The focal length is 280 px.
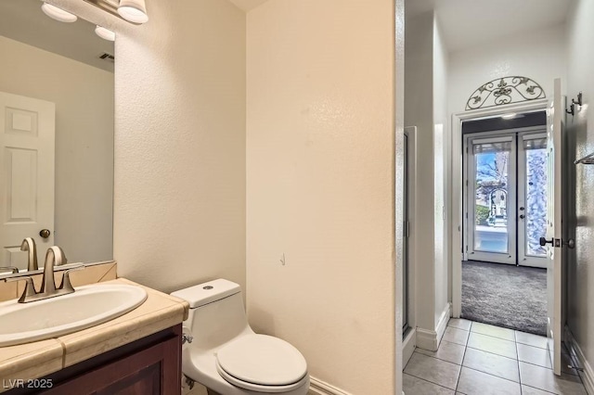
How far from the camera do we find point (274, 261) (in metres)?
1.92

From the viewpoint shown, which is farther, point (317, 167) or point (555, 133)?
point (555, 133)

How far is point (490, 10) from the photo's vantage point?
2.50 metres

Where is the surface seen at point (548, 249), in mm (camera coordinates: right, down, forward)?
(2046, 427, 2301)

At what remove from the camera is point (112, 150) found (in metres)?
1.40

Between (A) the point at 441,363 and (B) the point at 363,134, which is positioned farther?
(A) the point at 441,363

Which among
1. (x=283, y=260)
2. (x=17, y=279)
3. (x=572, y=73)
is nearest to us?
(x=17, y=279)

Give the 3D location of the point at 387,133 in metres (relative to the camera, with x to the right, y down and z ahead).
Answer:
(0.47, -0.33, 1.45)

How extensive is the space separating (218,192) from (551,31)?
3.42 metres

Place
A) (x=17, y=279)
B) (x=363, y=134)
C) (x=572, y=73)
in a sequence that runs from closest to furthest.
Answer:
(x=17, y=279), (x=363, y=134), (x=572, y=73)

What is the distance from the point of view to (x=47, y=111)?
1251 millimetres

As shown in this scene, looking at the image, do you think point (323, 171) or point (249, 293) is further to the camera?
point (249, 293)

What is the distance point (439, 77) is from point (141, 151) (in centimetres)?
263

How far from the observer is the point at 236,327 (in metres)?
1.69

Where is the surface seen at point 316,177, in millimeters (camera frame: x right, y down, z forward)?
(115, -120, 1701)

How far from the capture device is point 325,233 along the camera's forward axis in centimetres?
167

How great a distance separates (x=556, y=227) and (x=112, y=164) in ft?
9.40

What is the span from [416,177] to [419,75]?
35.1 inches

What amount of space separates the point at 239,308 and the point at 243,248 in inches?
17.8

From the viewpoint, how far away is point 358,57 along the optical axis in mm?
1540

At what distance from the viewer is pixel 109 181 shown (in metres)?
1.39

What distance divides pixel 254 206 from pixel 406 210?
134cm

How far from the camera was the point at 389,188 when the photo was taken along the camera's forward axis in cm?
146
